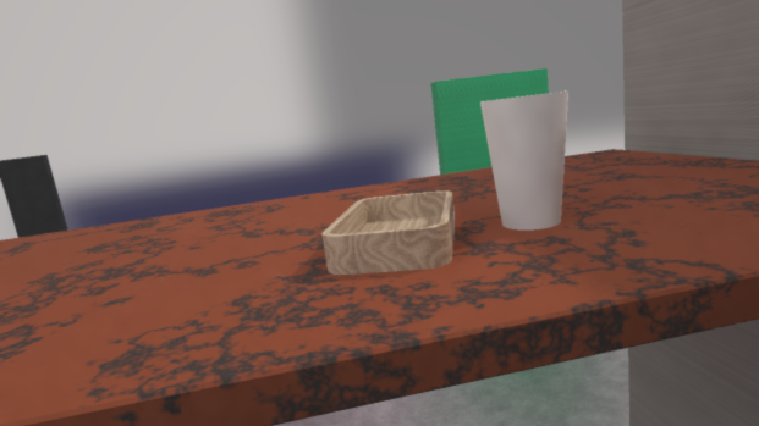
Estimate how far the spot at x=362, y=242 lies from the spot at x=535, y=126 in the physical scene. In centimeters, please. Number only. 17
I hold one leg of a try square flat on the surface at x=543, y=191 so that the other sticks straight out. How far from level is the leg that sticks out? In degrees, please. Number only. 6
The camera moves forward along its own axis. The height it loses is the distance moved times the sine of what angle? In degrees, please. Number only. 11
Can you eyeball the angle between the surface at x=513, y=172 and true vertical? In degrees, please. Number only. 6
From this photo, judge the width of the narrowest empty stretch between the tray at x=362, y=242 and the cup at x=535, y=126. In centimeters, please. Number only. 4
